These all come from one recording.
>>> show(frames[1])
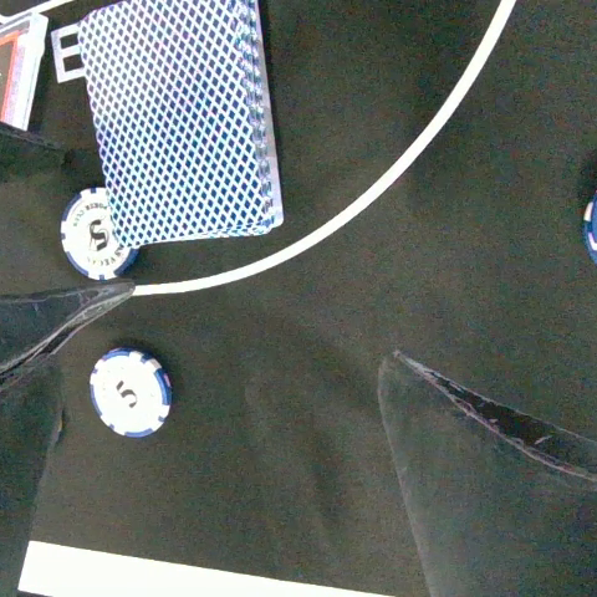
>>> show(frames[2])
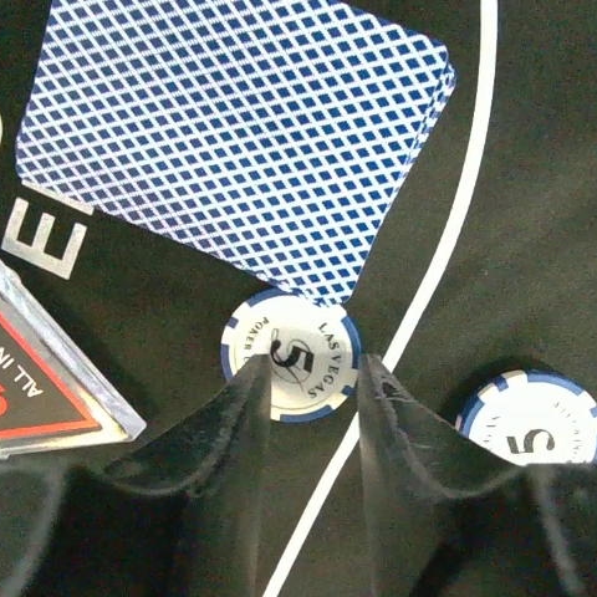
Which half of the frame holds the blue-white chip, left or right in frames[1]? Left
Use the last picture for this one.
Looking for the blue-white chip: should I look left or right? Right
